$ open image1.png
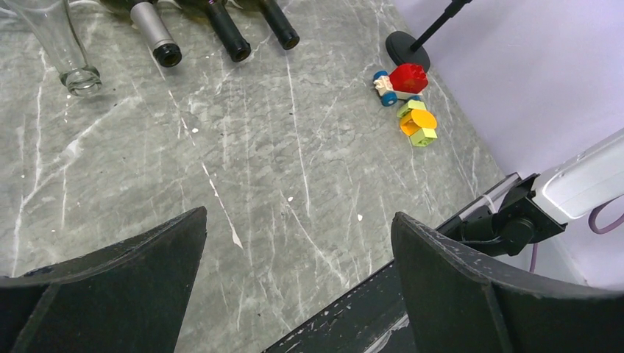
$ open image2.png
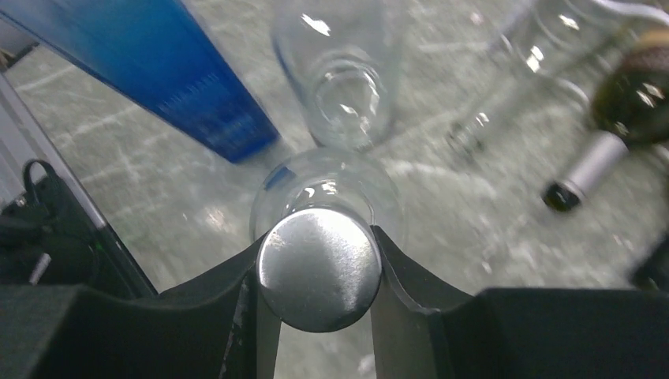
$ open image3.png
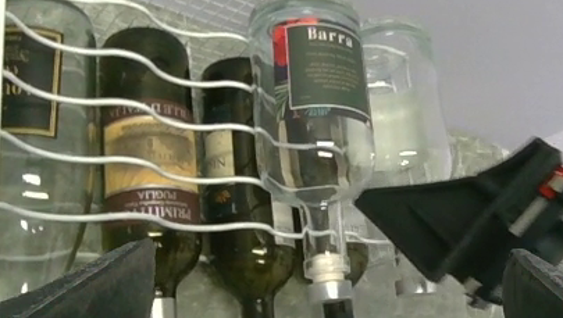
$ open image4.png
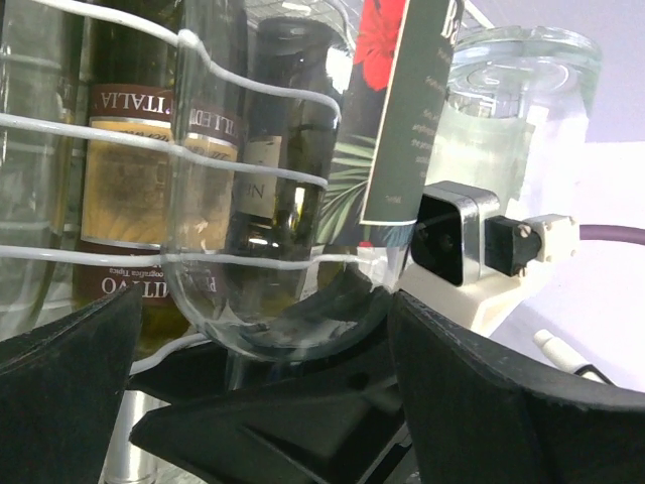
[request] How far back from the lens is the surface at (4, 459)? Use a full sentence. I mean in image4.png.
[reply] The depth of the surface at (4, 459) is 70 millimetres.
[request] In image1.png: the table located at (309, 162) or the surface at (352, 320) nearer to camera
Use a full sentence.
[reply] Comparing the table located at (309, 162) with the surface at (352, 320), the nearer to the camera is the surface at (352, 320).
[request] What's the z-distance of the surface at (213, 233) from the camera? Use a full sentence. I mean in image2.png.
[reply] The surface at (213, 233) lies at roughly 342 millimetres from the camera.
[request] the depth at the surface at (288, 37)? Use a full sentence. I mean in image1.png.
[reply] The range from the camera to the surface at (288, 37) is 457 millimetres.
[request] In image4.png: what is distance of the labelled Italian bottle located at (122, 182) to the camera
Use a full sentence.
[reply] Seen from the camera, the labelled Italian bottle located at (122, 182) lies at a depth of 191 millimetres.
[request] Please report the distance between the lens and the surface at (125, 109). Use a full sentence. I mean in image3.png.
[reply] Measured from the camera, the surface at (125, 109) is 482 millimetres away.
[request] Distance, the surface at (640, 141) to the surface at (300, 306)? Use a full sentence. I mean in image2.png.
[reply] The Euclidean distance from the surface at (640, 141) to the surface at (300, 306) measures 320 millimetres.
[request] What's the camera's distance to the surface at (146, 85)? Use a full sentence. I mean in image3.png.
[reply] The distance between the camera and the surface at (146, 85) comes out to 485 millimetres.
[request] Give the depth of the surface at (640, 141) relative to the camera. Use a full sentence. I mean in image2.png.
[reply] The surface at (640, 141) lies at roughly 275 millimetres from the camera.
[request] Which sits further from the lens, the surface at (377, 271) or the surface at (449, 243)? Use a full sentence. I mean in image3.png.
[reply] Comparing how far the surface at (449, 243) and the surface at (377, 271) are from the camera, the farther is the surface at (377, 271).
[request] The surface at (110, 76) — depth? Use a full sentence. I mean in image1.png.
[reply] In camera coordinates, the surface at (110, 76) has a depth of 359 millimetres.
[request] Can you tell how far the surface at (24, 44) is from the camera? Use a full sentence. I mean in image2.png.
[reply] The surface at (24, 44) lies at roughly 401 millimetres from the camera.
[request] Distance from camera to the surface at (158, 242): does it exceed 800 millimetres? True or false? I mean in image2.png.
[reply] false
